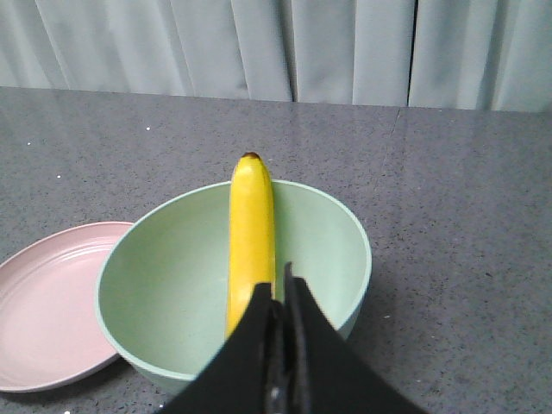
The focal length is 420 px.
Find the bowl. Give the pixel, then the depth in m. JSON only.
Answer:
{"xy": [156, 285], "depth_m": 0.365}

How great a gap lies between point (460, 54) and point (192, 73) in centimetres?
46.3

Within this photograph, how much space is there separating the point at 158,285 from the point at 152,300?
0.015 metres

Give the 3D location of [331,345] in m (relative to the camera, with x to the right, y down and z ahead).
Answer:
(0.011, 0.028, 0.080)

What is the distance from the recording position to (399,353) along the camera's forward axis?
34.3 cm

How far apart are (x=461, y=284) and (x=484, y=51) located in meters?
0.392

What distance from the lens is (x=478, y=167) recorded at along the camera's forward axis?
540 millimetres

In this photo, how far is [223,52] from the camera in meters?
0.756

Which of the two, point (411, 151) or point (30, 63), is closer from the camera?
point (411, 151)

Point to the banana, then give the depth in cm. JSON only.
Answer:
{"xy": [251, 234], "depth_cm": 34.9}

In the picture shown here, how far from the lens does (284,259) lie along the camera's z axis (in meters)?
0.398

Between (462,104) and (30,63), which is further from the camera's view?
(30,63)

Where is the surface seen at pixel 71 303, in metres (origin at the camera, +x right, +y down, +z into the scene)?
(-0.198, 0.104, 0.420)

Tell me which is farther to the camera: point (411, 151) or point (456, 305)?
point (411, 151)

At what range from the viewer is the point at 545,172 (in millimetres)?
518

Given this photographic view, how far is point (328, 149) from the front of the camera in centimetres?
61.9

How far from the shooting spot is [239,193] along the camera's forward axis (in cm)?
35.8

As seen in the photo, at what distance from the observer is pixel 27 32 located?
2.926 feet

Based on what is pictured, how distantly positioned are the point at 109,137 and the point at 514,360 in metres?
0.652
